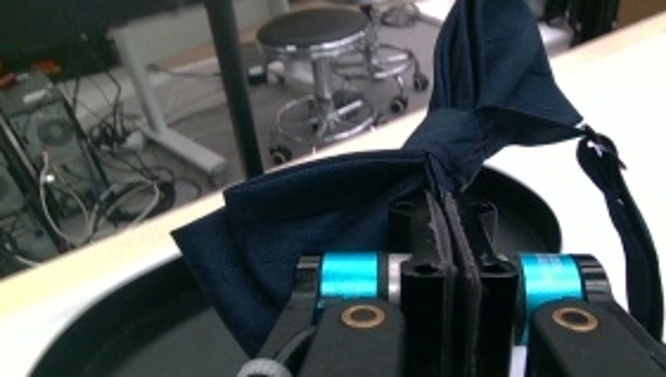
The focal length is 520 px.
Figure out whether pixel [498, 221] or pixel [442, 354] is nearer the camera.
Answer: pixel [442, 354]
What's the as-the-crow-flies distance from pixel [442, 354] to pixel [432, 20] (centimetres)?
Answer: 282.2
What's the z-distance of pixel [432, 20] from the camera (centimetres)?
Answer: 270.2
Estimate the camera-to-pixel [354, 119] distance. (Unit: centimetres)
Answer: 167.5
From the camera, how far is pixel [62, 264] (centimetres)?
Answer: 39.4
